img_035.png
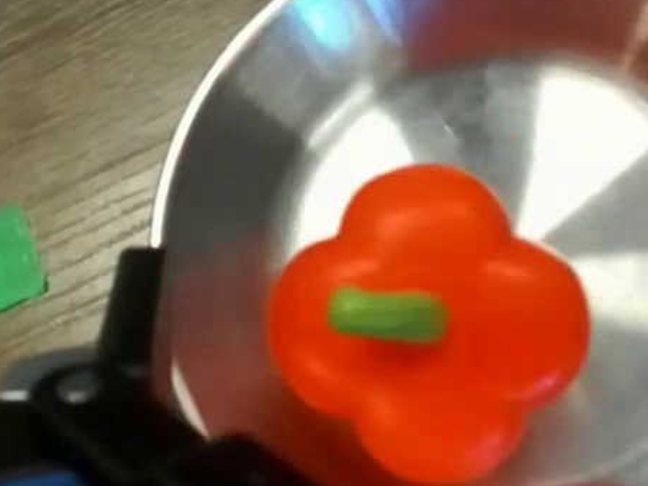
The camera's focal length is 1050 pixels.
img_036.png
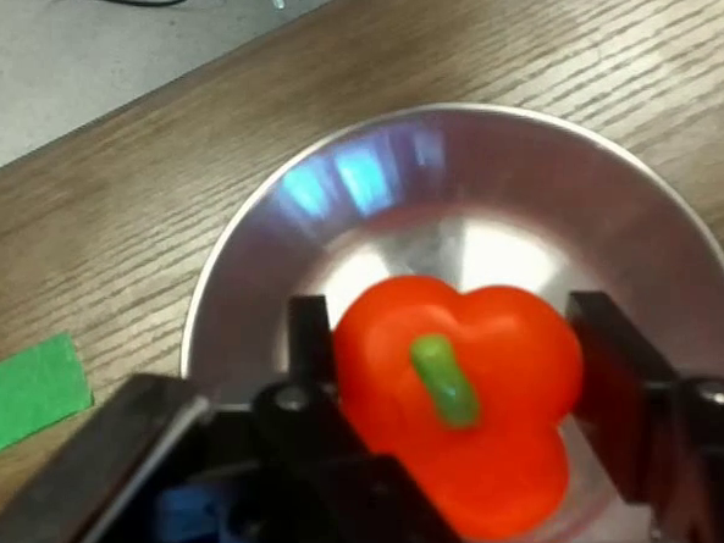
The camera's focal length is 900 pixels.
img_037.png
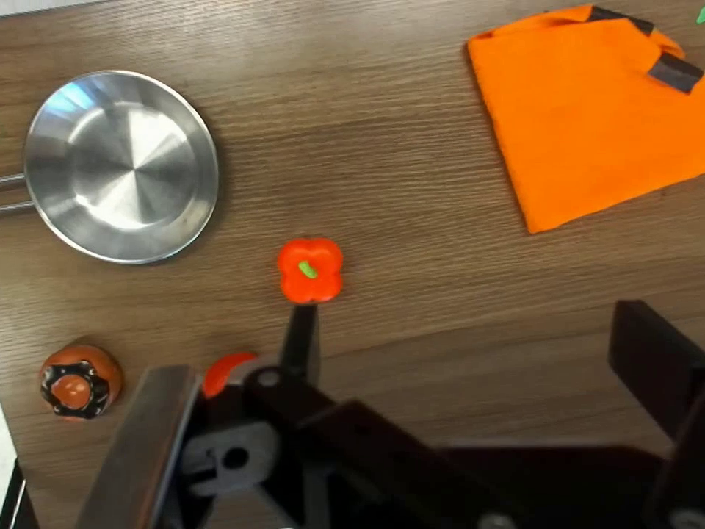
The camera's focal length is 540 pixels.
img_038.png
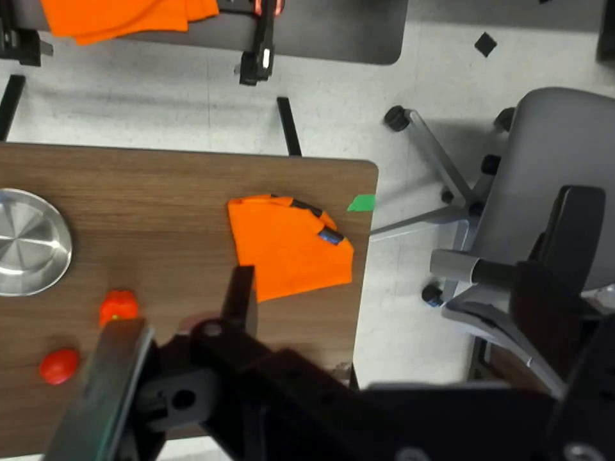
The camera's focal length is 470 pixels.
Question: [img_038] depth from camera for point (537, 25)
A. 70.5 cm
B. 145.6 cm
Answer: B.

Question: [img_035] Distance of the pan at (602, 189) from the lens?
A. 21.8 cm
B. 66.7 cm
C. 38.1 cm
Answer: A.

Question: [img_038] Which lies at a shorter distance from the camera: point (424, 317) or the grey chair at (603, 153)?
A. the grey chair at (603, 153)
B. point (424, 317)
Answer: A.

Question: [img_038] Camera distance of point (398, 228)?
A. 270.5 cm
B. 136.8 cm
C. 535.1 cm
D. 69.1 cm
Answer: B.

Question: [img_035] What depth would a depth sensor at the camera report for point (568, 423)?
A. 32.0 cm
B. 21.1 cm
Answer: B.

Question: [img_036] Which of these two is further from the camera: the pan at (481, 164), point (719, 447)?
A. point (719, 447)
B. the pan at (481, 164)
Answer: B.

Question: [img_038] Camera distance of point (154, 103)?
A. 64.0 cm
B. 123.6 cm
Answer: B.

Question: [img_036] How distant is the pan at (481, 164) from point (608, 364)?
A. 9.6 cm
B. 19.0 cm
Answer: A.

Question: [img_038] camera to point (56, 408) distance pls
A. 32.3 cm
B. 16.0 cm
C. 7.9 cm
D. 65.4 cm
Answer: D.

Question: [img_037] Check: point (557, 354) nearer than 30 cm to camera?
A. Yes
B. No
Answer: B.

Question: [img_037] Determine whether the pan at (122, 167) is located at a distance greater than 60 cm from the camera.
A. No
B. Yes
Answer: A.

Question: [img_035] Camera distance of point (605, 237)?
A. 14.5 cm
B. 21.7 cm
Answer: B.

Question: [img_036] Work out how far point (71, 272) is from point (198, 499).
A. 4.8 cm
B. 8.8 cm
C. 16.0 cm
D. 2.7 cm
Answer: C.

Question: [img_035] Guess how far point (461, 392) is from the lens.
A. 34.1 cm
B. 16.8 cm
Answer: B.

